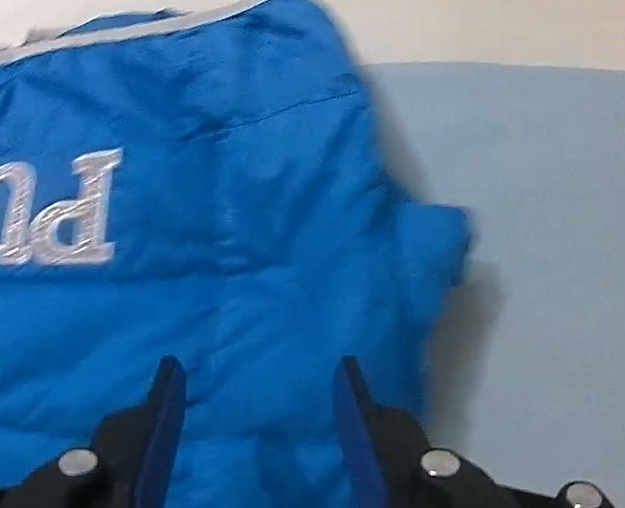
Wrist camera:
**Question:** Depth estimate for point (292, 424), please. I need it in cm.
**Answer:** ~15.7 cm

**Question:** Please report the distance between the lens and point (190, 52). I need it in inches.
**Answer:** ~8.3 in

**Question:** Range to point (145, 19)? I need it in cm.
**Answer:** ~23.9 cm

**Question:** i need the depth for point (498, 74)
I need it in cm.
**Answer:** ~24.1 cm

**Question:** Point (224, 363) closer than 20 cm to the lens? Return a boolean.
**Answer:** true

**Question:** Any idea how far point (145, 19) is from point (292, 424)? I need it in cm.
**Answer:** ~22.1 cm

